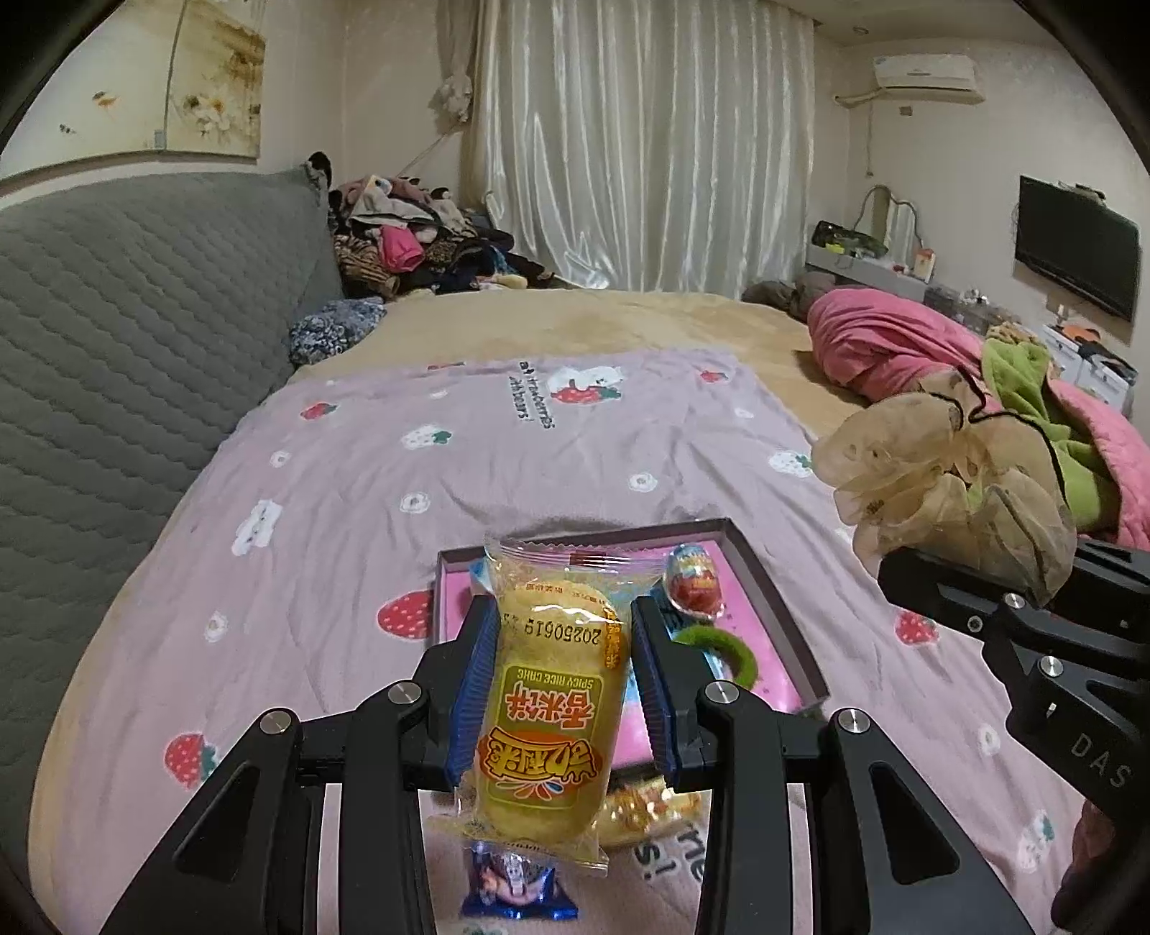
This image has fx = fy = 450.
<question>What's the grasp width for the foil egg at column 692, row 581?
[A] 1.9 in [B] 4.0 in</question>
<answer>[A]</answer>
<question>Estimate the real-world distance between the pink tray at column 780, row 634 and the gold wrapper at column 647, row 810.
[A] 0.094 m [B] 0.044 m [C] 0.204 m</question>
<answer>[C]</answer>
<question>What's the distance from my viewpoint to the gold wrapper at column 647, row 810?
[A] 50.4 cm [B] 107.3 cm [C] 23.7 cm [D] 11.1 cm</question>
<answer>[C]</answer>
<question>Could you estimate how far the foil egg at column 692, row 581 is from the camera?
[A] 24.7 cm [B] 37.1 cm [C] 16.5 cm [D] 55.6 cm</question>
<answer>[B]</answer>
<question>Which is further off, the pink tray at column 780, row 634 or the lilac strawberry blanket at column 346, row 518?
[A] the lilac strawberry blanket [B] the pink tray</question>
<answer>[A]</answer>
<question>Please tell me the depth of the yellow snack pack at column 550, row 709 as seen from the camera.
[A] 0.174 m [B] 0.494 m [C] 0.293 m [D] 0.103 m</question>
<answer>[D]</answer>
